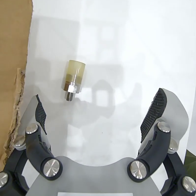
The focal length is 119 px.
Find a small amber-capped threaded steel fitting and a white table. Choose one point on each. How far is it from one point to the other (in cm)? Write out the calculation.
Small amber-capped threaded steel fitting: pixel (73, 79), depth ≈ 17.6 cm
White table: pixel (120, 10), depth ≈ 18.5 cm
Offset across the image ≈ 13.6 cm
Depth offset = 18.5 - 17.6 = 0.9 cm
Straight-line distance = √(offset across the image² + depth offset²) = √(13.6² + 0.9²) = 13.6 cm
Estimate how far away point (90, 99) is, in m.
0.191
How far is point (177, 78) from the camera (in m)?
0.190
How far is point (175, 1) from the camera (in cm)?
18.4
